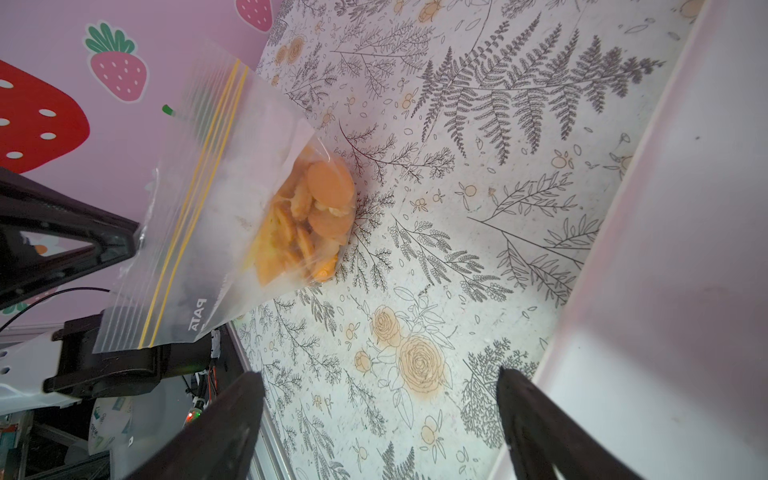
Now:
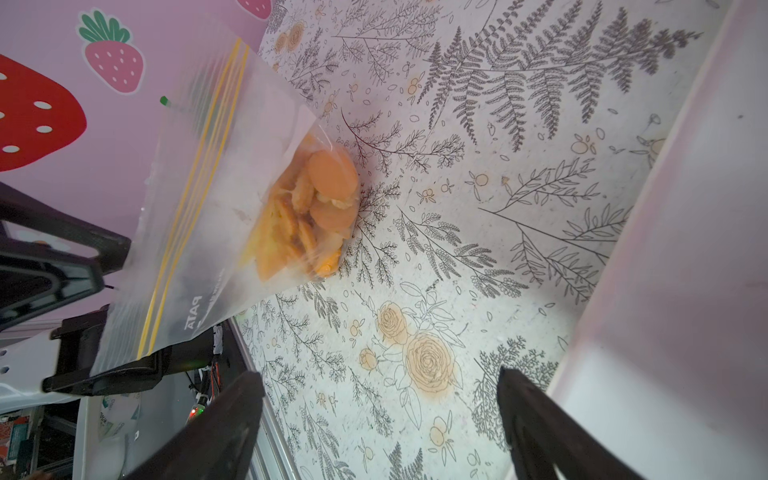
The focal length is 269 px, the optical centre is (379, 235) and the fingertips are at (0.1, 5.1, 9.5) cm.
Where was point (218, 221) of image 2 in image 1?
[219, 227]
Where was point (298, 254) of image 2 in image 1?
[296, 259]
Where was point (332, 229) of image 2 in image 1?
[329, 235]
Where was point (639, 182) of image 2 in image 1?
[611, 195]
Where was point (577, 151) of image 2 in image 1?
[557, 166]
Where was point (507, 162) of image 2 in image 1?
[494, 174]
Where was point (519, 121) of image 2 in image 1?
[505, 136]
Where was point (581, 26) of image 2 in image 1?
[560, 51]
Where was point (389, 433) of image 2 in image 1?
[383, 433]
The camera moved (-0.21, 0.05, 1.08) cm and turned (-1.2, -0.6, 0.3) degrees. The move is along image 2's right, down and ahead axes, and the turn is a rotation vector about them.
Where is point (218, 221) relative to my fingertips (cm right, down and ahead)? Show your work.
Same point in image 1: (219, 227)
Lens distortion: small
With the camera's turn undone = (219, 227) rotated by (1.2, 0.6, -0.3) degrees = (223, 222)
Parallax in x = 223 - 218 = 5 px, too small to triangulate
Depth ≈ 14.4 cm
Right of the camera = (x - centre x) × depth / focal length = (218 - 379) × 14.4 / 269 = -8.6 cm
Down from the camera = (y - centre y) × depth / focal length = (221 - 235) × 14.4 / 269 = -0.7 cm
From the fingertips = (right, down, depth) - fingertips = (-8.6, -0.7, 14.4) - (0.1, 5.1, 9.5) = (-8.7, -5.8, 4.9) cm
Between the fingers? no
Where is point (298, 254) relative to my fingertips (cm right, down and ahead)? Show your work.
Same point in image 1: (296, 259)
Lens distortion: small
With the camera's turn undone = (296, 259) rotated by (1.2, 0.6, -0.3) degrees = (299, 254)
Parallax in x = 299 - 298 = 1 px, too small to triangulate
Depth ≈ 22.4 cm
Right of the camera = (x - centre x) × depth / focal length = (298 - 379) × 22.4 / 269 = -6.7 cm
Down from the camera = (y - centre y) × depth / focal length = (254 - 235) × 22.4 / 269 = 1.6 cm
From the fingertips = (right, down, depth) - fingertips = (-6.7, 1.6, 22.4) - (0.1, 5.1, 9.5) = (-6.8, -3.5, 12.9) cm
Between the fingers? no
